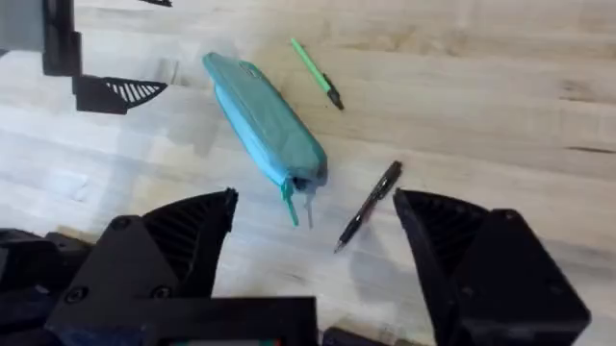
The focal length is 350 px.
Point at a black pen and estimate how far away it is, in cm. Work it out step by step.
Position in the image: (381, 188)
Edges: (336, 252), (400, 162)
Size in the image = √((400 − 336)² + (252 − 162)²) = 110 px
Actual size ≈ 14.4 cm
Depth = focal length × actual size / size in the image = 350 × 14.4 / 110 = 45.8 cm
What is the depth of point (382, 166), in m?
0.468
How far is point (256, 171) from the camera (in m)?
0.521
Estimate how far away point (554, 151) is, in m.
0.413
